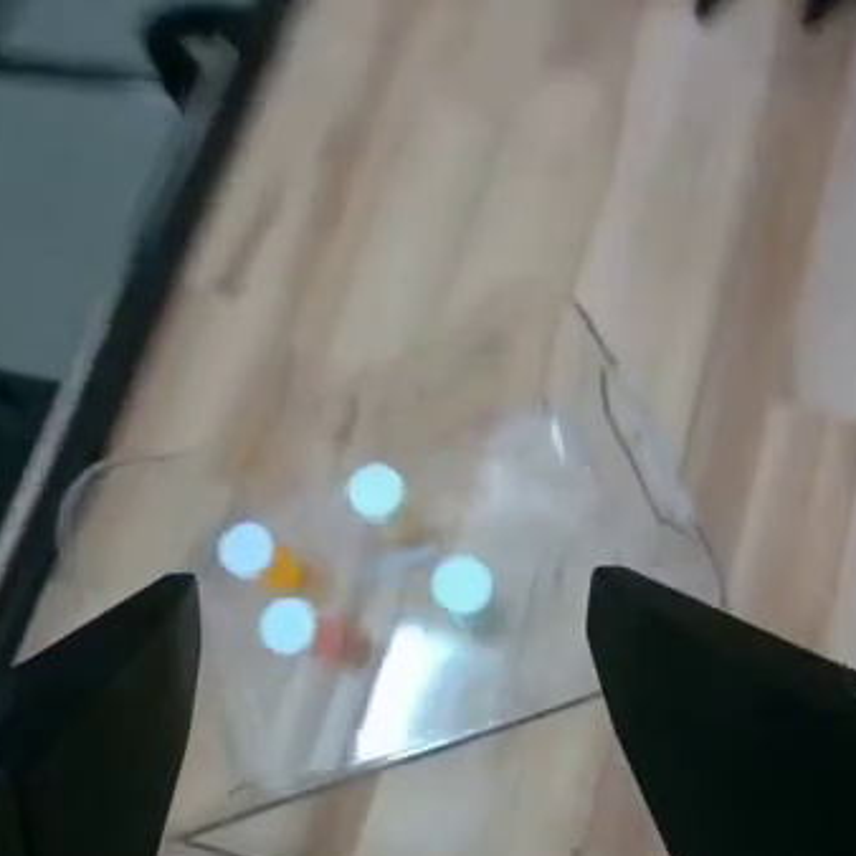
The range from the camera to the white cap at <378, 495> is three hundred eighty-five millimetres.
